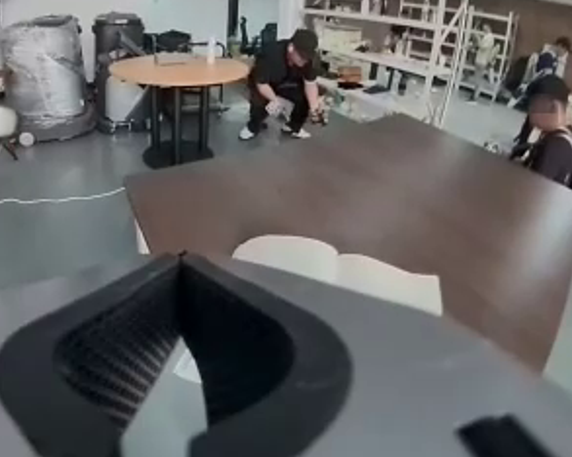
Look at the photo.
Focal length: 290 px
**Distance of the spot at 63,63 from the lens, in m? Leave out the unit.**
1.589

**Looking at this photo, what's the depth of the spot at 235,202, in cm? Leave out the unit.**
64.9

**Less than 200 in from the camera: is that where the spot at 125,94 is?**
yes

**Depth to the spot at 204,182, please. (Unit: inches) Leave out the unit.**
26.7

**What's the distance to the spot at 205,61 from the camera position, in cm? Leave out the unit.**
185.0

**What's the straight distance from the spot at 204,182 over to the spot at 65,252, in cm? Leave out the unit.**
113.2

